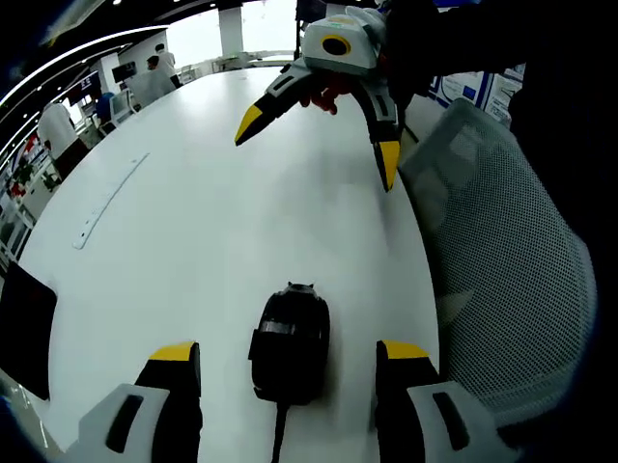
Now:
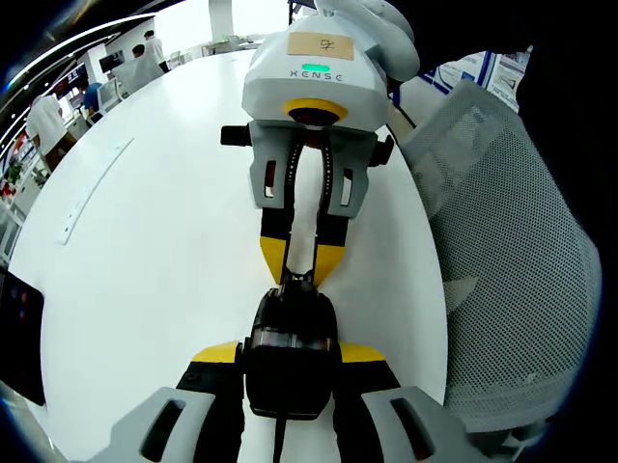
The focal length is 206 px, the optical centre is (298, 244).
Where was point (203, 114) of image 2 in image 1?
[215, 130]
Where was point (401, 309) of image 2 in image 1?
[395, 318]
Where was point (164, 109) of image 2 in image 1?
[177, 123]
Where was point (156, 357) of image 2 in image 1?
hidden
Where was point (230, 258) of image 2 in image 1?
[239, 268]
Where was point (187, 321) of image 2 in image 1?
[197, 323]
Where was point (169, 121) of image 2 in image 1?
[182, 135]
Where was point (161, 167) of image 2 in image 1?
[175, 181]
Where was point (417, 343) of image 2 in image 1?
hidden
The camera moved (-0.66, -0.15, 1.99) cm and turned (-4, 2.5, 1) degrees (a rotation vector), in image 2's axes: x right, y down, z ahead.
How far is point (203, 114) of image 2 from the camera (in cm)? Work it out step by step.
Same point in image 1: (215, 130)
Lens distortion: too large to triangulate
Depth: about 35.4 cm
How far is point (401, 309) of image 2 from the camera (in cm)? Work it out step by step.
Same point in image 1: (395, 318)
Lens distortion: too large to triangulate
Depth: about 17.7 cm
